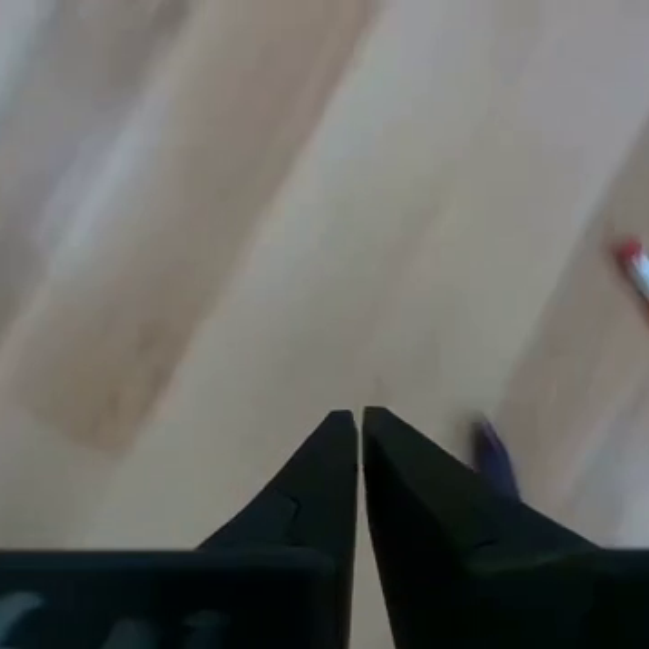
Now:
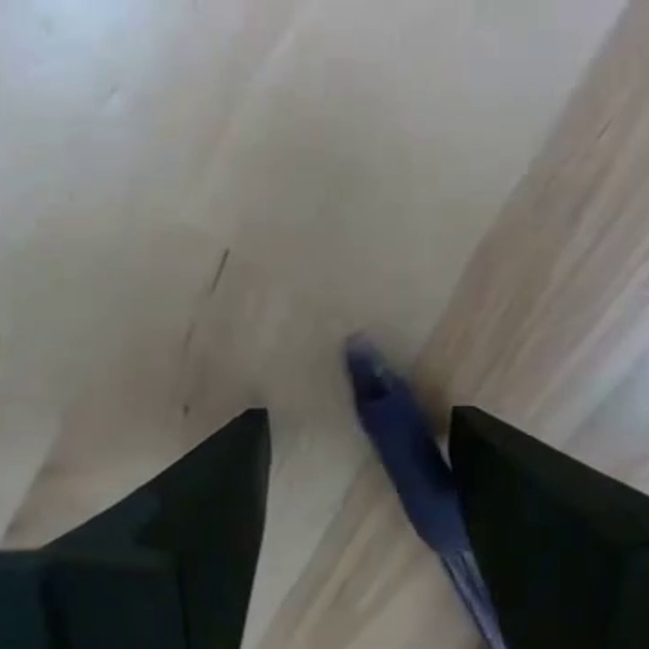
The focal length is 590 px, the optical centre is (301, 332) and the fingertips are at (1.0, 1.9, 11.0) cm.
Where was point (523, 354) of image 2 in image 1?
[539, 440]
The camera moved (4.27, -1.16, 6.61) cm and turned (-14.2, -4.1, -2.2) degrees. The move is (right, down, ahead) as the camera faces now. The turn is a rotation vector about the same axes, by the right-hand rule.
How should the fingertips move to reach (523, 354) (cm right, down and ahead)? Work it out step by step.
Match in image 1: (539, 440)
Lens distortion: small
Corrected for the turn = (539, 440) rotated by (14.2, 4.1, 2.2) degrees = (584, 304)
Shift in x = 584 - 523 = 61 px
Pixels from centre = 584 - 301 = 283 px
Depth = (focal length * move right - pixels from centre * move ahead) / shift = (590 * 4.27 - 283 * 6.61) / 61 = (2519.3 - 1870.63) / 61 = 648.67 / 61 = 10.6 cm
Right of the camera = (x - centre x) * depth / focal length = (523 - 301) * 10.6 / 590 = 4.0 cm
Down from the camera = (y - centre y) * depth / focal length = (354 - 332) * 10.6 / 590 = 0.4 cm
From the fingertips = (right, down, depth) - fingertips = (4.0, 0.4, 10.6) - (1.0, 1.9, 11.0) = (3.0, -1.5, -0.4) cm
Between the fingers? maybe
